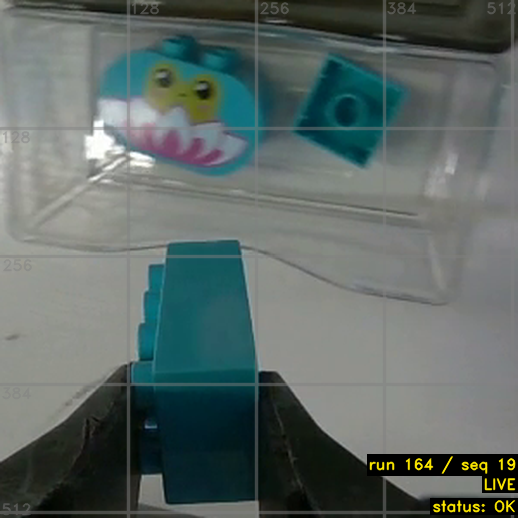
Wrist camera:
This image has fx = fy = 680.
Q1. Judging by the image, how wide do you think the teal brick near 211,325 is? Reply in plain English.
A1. Width-wise, the teal brick near 211,325 comes in at 2.5 centimeters.

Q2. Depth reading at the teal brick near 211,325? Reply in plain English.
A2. The distance from the camera to the teal brick near 211,325 comes out to 13.8 centimeters.

